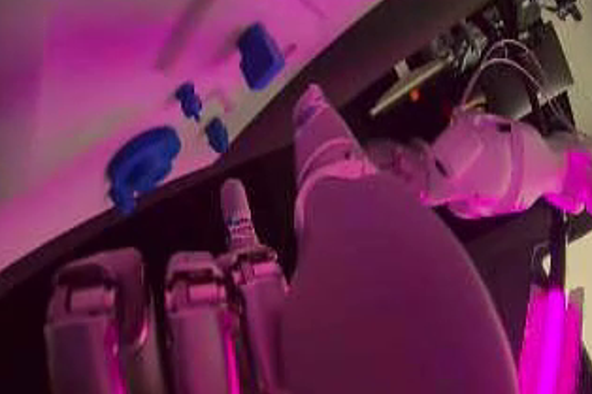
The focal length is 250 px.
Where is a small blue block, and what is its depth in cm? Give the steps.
Position in the image: (259, 57)
Edge pixels: (242, 68), (274, 44)
Size in the image = √((274 - 242)² + (68 - 44)²) = 40 px
Physical size ≈ 2.1 cm
Distance from the camera = focal length · physical size / size in the image = 250 · 2.1 / 40 = 13.1 cm
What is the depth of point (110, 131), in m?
0.121
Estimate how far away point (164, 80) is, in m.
0.124
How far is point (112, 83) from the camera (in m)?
0.093
